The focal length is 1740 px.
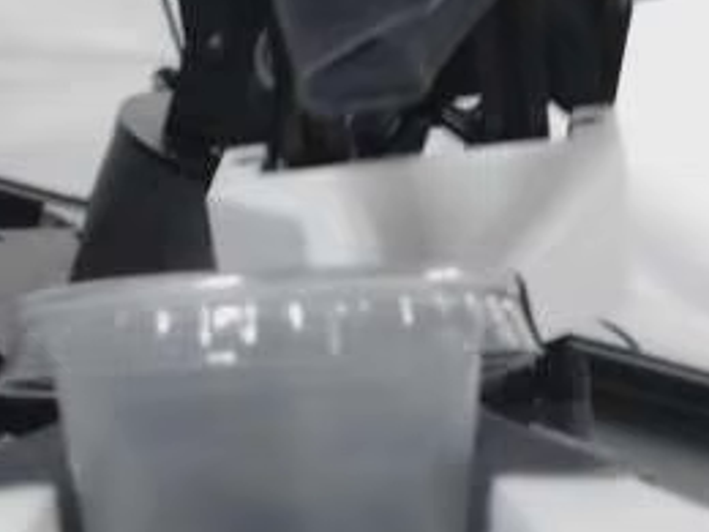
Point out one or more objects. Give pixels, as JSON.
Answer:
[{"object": "cup", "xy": [268, 511]}]

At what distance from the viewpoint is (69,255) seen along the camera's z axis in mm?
606

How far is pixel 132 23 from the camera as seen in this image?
0.849 meters

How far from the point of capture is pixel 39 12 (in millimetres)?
836

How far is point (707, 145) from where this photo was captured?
831mm

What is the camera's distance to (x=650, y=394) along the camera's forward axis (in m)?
0.740

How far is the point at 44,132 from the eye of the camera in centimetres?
85.3

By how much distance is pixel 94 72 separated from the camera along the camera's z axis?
0.852 metres

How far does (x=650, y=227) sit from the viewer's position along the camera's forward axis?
0.848 meters
